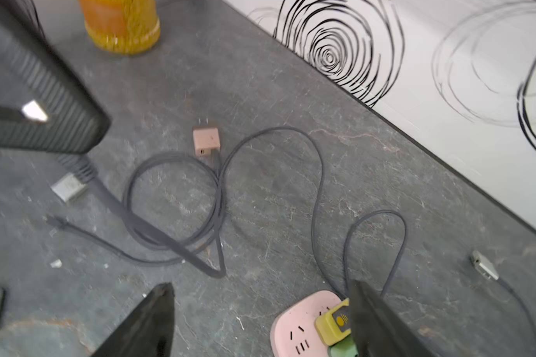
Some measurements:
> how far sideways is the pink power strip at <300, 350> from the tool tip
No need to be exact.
0.04 m right to line up with the pink power strip at <300, 350>.
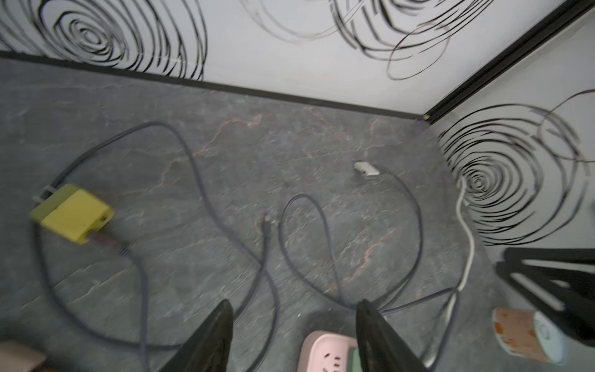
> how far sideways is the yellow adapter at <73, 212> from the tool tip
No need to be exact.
0.22 m left to line up with the yellow adapter at <73, 212>.
